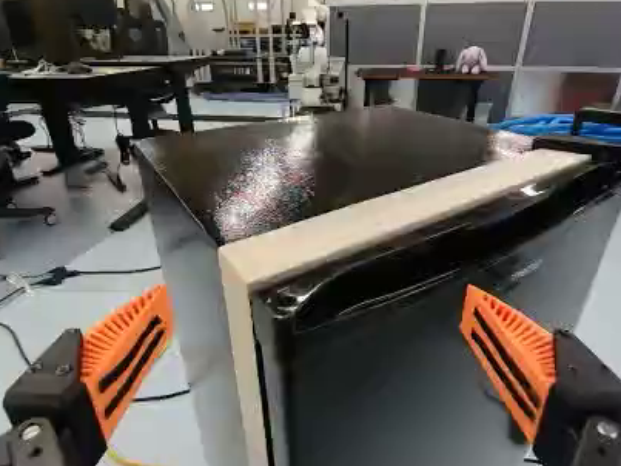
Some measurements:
| distance camera to the spot at <315, 125> (cm) | 54 |
| Euclidean the spot at <543, 5>–the spot at <315, 125> (cm) | 355 |
| camera depth of the spot at <543, 5> (cm) | 294 |
